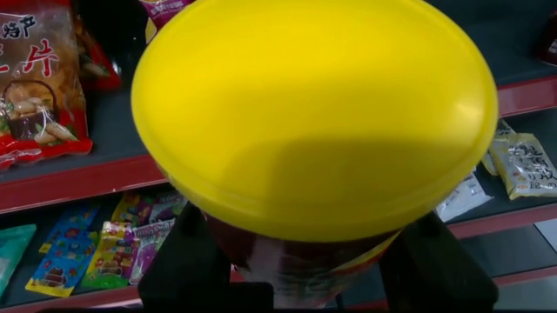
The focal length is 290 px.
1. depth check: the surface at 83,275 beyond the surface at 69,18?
Yes
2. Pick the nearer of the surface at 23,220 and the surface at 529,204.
surface at 529,204
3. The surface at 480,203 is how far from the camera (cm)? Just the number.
66.3
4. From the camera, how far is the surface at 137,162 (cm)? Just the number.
32.3
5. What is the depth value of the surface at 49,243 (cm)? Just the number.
72.0
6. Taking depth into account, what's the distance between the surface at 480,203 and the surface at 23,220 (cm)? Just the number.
120.3
